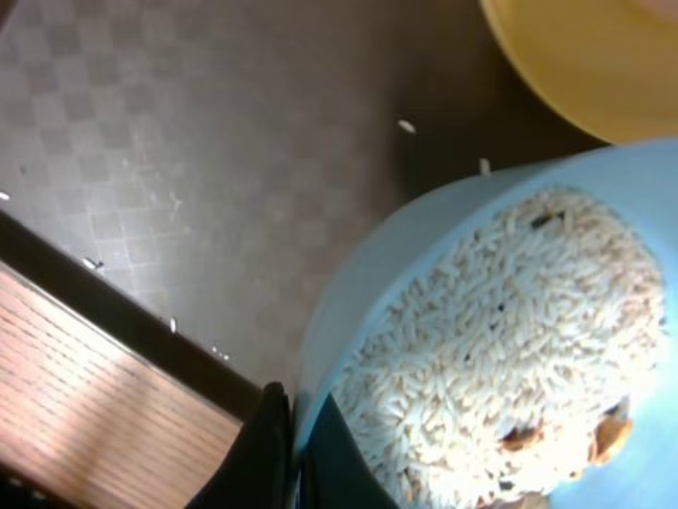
In this picture, how far from the camera is the surface at (322, 96) (inches)? Reply in plain English. The depth is 7.2 in.
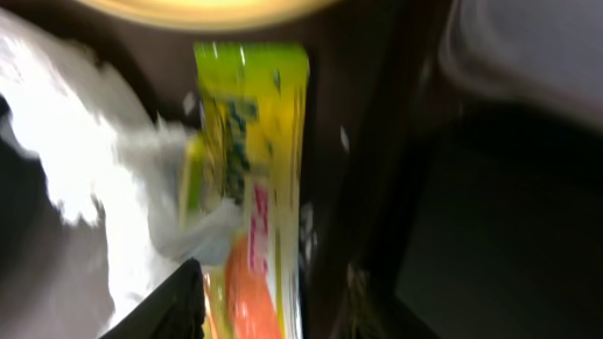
In this picture, how far from the camera is the surface at (450, 185) (inches)? Reply in plain English. The depth is 6.4 in.
